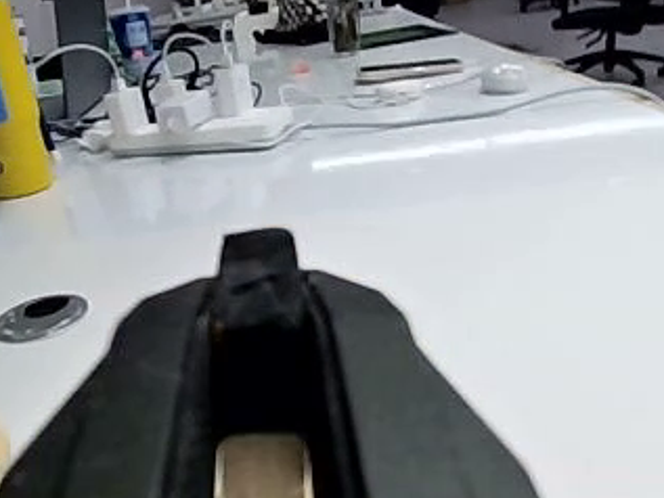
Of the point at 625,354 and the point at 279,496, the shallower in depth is the point at 279,496.
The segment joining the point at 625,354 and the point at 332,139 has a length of 419 mm.
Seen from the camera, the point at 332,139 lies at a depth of 649 mm.
